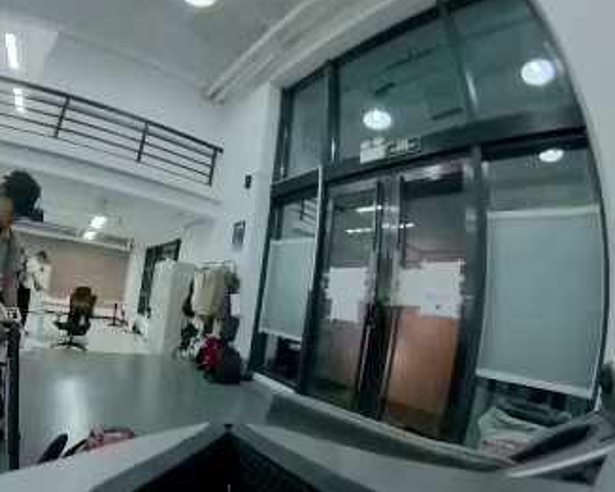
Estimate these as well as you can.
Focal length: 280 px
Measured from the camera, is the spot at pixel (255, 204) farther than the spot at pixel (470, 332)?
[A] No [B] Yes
[B]
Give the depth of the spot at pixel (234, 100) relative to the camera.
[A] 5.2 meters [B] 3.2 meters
[A]
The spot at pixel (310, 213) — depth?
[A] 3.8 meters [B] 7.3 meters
[A]
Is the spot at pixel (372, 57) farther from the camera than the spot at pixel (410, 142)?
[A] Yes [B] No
[A]
